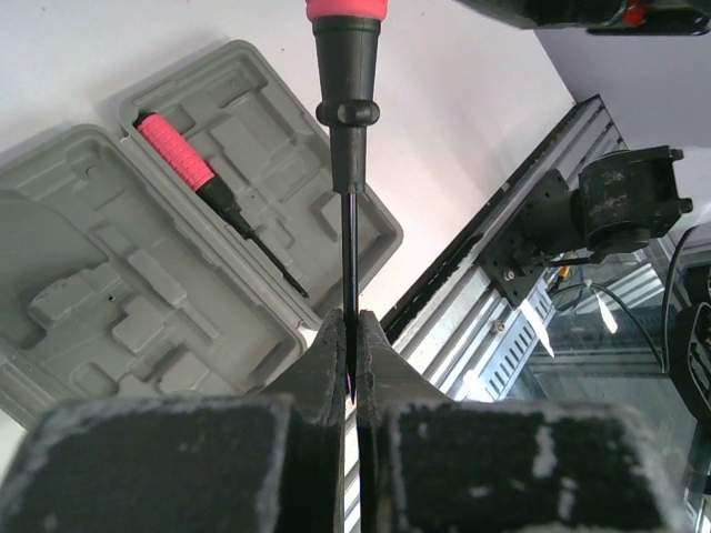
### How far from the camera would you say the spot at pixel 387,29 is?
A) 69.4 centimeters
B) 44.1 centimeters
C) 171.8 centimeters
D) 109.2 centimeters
B

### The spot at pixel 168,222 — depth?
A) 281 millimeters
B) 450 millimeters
A

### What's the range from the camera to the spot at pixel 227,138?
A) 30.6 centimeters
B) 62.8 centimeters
A

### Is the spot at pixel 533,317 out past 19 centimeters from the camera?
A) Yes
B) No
A

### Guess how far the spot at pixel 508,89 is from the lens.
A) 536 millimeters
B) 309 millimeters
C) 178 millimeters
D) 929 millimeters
A

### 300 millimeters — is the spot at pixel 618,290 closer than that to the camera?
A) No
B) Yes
A

